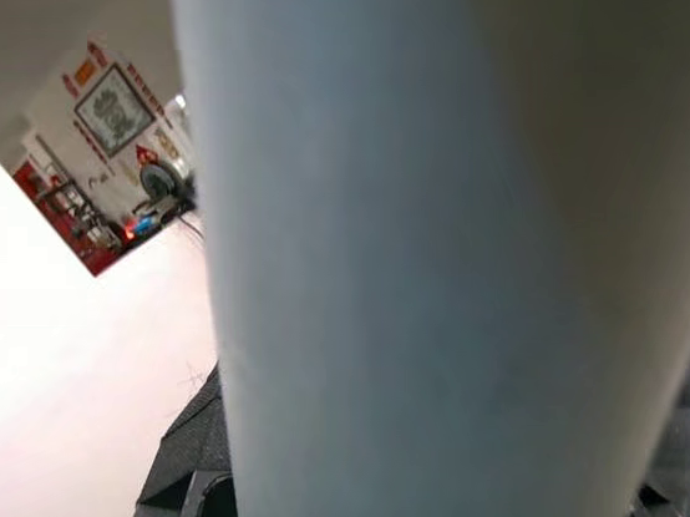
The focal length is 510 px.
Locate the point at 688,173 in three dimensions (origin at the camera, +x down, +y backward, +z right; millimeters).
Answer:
(-8, -48, 32)

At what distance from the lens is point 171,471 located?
0.223 ft

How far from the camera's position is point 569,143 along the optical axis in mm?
45

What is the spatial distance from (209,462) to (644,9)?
69 millimetres

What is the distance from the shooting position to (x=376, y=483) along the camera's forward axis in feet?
0.189

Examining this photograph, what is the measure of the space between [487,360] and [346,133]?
26 millimetres

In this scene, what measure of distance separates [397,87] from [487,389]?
0.031m

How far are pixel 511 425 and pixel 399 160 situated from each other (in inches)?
1.20

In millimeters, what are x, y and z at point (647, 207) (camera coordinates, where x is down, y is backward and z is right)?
(-5, -48, 28)

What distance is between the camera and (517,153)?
0.149 feet

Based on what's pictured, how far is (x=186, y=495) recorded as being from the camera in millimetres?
65

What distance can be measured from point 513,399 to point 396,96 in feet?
0.106

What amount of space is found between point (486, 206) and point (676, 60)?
2.1 centimetres

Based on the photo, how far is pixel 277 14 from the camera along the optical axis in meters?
0.045

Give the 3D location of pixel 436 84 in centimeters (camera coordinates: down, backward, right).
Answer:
(-1.5, -4.5, 0.8)

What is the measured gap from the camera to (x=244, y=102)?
0.049 meters

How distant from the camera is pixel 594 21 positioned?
43mm

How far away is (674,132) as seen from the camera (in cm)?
4.7
